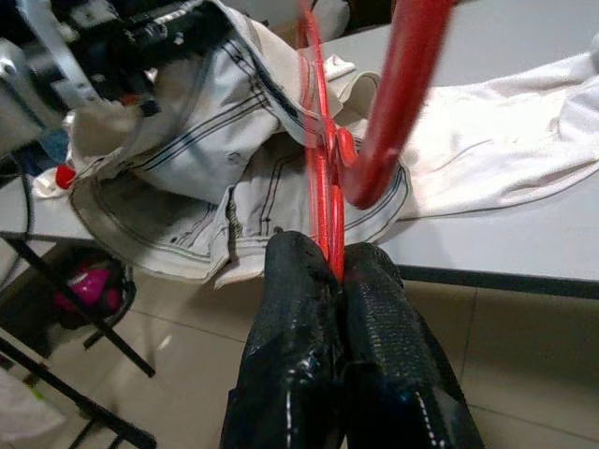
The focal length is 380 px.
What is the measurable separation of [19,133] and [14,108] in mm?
21

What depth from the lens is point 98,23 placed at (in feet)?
0.793

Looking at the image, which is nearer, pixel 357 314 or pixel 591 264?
pixel 357 314

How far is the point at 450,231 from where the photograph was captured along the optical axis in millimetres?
300

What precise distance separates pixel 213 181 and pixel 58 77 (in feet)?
0.473

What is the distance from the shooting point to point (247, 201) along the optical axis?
34.6 cm

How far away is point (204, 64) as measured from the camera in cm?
30.1

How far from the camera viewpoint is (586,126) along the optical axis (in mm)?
328

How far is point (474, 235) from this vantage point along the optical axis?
28.9 cm

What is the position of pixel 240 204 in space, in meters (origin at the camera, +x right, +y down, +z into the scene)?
(-0.056, -0.014, 0.347)

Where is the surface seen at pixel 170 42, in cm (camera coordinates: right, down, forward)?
(-9.2, -12.5, 26.5)

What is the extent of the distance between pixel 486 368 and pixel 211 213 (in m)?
0.788

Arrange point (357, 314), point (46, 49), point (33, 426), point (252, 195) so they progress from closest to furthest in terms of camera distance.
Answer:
point (357, 314) → point (46, 49) → point (252, 195) → point (33, 426)

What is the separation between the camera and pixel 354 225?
34.0cm

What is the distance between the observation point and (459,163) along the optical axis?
1.176 feet

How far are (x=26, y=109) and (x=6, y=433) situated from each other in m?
0.872

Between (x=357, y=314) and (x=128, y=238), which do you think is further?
(x=128, y=238)

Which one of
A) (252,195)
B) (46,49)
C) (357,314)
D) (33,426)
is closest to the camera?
(357,314)

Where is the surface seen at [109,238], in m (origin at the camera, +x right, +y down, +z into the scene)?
(-0.184, 0.018, 0.361)

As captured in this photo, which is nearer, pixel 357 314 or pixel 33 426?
pixel 357 314

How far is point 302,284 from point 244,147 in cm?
27.2

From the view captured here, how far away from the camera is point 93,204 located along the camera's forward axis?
0.359 m

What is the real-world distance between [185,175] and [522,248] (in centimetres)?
28.6
